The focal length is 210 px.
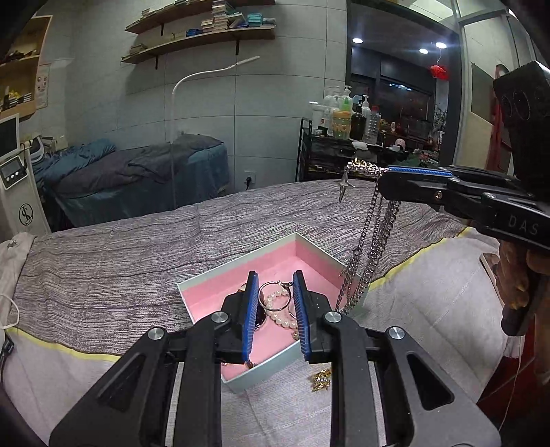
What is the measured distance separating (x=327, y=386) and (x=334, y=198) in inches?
17.49

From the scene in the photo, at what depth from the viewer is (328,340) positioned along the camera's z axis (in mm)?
71

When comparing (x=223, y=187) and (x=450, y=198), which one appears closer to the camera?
(x=450, y=198)

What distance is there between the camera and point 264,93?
1.223 metres

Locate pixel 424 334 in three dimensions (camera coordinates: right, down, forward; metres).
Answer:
(0.195, 0.146, 0.193)

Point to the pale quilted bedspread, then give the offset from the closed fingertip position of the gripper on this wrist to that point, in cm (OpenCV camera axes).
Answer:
(430, 309), offset (22.5, 9.1, 9.3)

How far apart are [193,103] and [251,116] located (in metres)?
0.460

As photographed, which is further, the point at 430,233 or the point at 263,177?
the point at 263,177

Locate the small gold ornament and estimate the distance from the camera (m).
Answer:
(321, 378), 0.174 m

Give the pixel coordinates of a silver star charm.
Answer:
(345, 186)

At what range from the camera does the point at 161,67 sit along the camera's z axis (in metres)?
1.142

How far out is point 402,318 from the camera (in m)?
0.225

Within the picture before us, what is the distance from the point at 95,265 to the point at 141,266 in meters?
0.117

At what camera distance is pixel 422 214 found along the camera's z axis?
1.630ft

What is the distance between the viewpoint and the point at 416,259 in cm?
31.6

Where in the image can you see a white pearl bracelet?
(282,318)

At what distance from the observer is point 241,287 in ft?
0.998

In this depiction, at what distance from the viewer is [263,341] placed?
0.745 ft

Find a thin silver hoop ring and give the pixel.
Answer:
(275, 297)

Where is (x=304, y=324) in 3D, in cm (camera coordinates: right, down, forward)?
(1.2, 4.2, 7.9)

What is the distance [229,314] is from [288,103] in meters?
1.428

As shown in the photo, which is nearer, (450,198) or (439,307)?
(450,198)
